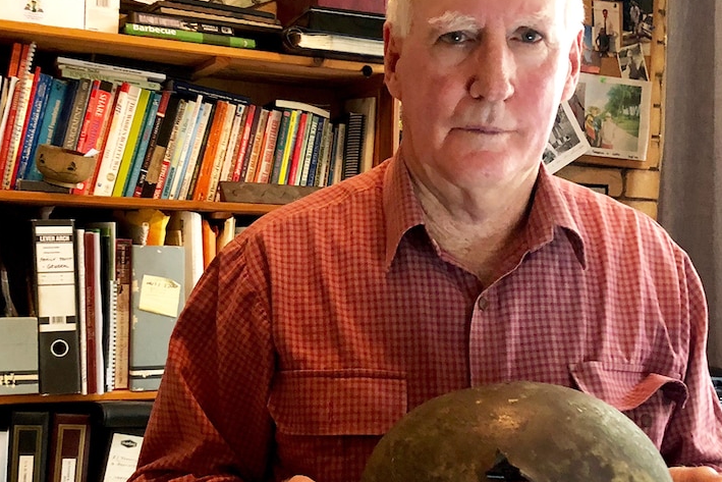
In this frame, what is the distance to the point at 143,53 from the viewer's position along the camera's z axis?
81.4 inches

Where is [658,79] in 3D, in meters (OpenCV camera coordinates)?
(0.98, -0.53, 2.75)

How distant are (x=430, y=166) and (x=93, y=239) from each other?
114 centimetres

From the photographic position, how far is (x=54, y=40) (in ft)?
6.39

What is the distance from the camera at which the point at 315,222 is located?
3.69ft

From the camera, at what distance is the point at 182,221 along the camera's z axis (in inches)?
82.9

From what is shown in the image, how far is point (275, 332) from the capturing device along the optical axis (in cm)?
104

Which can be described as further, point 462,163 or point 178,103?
point 178,103

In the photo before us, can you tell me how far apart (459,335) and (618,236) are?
282 mm

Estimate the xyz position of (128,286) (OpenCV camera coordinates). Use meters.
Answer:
(-0.55, 0.11, 2.01)

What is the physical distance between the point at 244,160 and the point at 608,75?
4.07 feet

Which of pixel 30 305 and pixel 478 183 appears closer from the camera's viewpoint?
pixel 478 183

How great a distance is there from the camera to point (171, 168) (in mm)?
2125

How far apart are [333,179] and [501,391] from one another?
1638 mm

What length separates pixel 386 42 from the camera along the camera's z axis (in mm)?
1157

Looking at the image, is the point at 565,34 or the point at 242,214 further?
the point at 242,214

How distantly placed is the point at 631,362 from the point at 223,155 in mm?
1372

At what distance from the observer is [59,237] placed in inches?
75.8

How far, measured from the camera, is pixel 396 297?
3.46ft

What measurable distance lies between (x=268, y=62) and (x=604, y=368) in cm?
132

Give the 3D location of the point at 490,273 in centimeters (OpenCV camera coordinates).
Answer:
(17, 4, 109)
